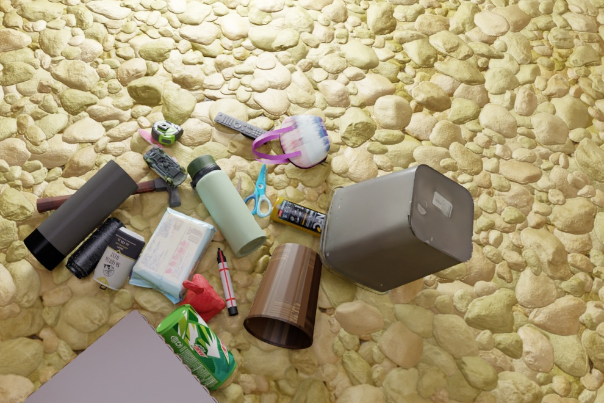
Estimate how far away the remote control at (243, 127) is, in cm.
131.8
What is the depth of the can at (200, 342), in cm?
101.9
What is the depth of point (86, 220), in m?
1.096
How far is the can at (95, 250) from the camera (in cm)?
113.9
